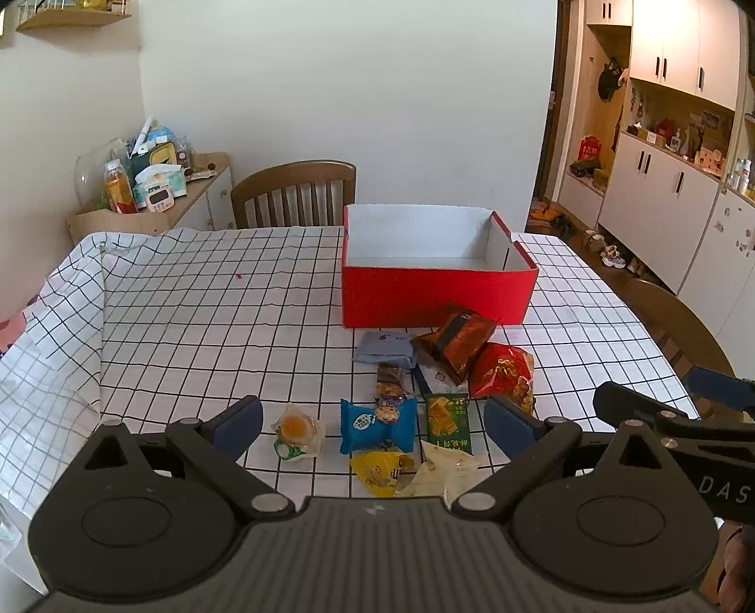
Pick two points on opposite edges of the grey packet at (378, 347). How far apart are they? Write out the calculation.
Actual size ≈ 8.0 cm
Edges: (358, 344), (415, 353)
Size in pixels = √((415 - 358)² + (353 - 344)²) = 58 px
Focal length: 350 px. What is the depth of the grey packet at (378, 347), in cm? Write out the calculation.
Depth = focal length · actual size / size in pixels = 350 · 8.0 / 58 = 48.3 cm
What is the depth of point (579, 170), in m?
2.543
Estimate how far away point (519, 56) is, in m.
1.007
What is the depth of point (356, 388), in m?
0.432
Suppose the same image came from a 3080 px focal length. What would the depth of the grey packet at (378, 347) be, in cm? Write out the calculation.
Depth = focal length · actual size / size in pixels = 3080 · 8.0 / 58 = 424.8 cm
